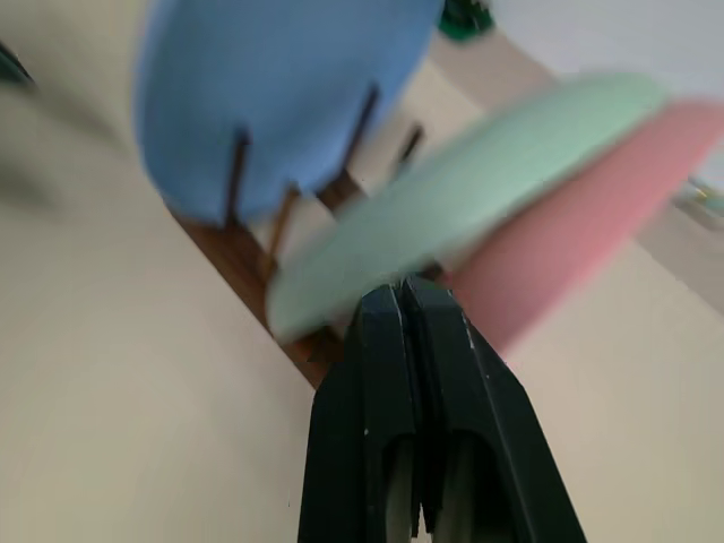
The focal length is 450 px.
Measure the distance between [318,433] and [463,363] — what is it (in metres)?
0.023

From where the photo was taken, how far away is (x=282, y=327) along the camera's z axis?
0.158 metres

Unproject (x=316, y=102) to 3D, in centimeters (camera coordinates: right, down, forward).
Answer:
(-2.2, -9.4, 24.8)

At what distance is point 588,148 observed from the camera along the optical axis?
0.382ft

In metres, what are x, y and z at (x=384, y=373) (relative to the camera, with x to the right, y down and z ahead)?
(0.004, 0.015, 0.064)

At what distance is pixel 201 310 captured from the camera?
26.0 cm

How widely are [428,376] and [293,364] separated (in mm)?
203

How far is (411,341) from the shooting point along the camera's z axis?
0.250 ft

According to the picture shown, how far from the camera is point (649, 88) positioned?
0.134 meters

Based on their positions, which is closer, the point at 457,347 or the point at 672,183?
the point at 457,347

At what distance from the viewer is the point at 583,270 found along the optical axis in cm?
11.0

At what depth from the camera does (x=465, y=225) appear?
11.2 cm

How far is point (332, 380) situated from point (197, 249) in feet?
0.765

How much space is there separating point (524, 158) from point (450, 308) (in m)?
0.063

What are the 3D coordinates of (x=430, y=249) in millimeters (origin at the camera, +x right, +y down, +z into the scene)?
(19, -6, 114)

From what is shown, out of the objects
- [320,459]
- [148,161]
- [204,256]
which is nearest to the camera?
[320,459]

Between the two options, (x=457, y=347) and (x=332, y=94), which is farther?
(x=332, y=94)

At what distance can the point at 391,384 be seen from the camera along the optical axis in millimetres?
63

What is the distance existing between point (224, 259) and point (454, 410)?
8.73 inches

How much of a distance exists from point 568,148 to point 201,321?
0.210 meters

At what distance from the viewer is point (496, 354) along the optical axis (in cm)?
7.0

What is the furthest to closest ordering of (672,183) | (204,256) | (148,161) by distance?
(204,256), (148,161), (672,183)
